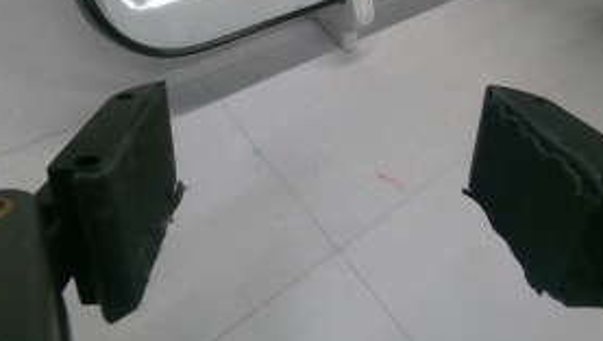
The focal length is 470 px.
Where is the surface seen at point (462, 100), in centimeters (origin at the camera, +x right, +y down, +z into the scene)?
(8.2, -3.5, 24.0)

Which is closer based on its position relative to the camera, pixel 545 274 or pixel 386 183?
pixel 545 274

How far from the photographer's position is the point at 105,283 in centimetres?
8.1

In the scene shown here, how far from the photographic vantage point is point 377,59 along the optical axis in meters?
0.238

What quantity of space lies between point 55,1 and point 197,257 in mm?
132

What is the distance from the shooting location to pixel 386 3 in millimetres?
264

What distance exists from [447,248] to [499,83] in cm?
11.4

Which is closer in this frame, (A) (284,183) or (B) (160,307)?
(B) (160,307)

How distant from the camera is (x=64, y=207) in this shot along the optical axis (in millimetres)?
77

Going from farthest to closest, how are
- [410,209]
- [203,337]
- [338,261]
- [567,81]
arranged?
[567,81]
[410,209]
[338,261]
[203,337]

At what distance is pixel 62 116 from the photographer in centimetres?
17.3

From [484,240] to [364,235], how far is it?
54 millimetres

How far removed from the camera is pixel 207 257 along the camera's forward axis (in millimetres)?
161

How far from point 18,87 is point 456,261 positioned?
18.1cm

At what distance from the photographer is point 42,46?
0.187 meters

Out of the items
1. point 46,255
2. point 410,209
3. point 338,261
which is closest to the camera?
point 46,255

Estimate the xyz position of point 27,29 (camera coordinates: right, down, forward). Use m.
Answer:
(-0.112, -0.058, 0.189)

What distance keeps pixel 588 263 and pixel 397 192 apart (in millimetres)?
117

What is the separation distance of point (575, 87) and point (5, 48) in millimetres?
290

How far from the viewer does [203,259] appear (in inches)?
6.29

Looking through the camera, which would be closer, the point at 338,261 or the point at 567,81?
the point at 338,261

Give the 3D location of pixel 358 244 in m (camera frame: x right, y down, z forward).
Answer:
(0.021, 0.028, 0.179)

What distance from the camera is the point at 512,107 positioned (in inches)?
3.83
